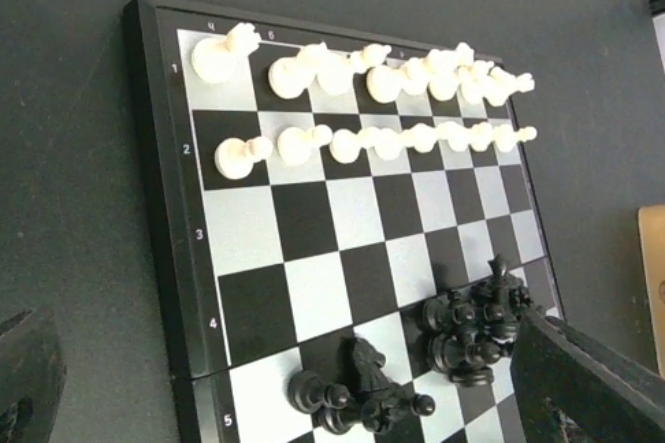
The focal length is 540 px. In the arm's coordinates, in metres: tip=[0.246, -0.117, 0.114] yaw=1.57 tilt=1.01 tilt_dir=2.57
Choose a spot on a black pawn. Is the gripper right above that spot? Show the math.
Black pawn: at (309, 394)
Where the gripper would land: (74, 344)
Offset right in the picture ≈ 0.080 m
Offset up in the picture ≈ -0.016 m
Picture right, in the arm's axes = (cos(yaw), sin(yaw)) = (cos(1.57), sin(1.57)) = (0.001, 1.000)
Picture up, in the arm's axes = (-sin(yaw), cos(yaw)) = (-1.000, 0.001)
Move = offset right × picture right + offset up × picture up = 0.080 × (0.001, 1.000) + (-0.016) × (-1.000, 0.001) = (0.016, 0.080) m
Target = tip + move = (0.246, -0.117) + (0.016, 0.080) = (0.262, -0.037) m
Length of the move = √(0.016² + 0.080²) = 0.082 m
Lined up (within 0.02 m)? 0.082 ≥ 0.02, so no
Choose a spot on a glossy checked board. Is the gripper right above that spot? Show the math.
Glossy checked board: at (282, 263)
Where the gripper would land: (74, 344)
Offset right in the picture ≈ 0.072 m
Offset up in the picture ≈ 0.032 m
Picture right, in the arm's axes = (cos(yaw), sin(yaw)) = (cos(1.57), sin(1.57)) = (0.001, 1.000)
Picture up, in the arm's axes = (-sin(yaw), cos(yaw)) = (-1.000, 0.001)
Move = offset right × picture right + offset up × picture up = 0.072 × (0.001, 1.000) + 0.032 × (-1.000, 0.001) = (-0.032, 0.072) m
Target = tip + move = (0.246, -0.117) + (-0.032, 0.072) = (0.214, -0.045) m
Length of the move = √((-0.032)² + 0.072²) = 0.079 m
Lined up (within 0.02 m)? 0.079 ≥ 0.02, so no
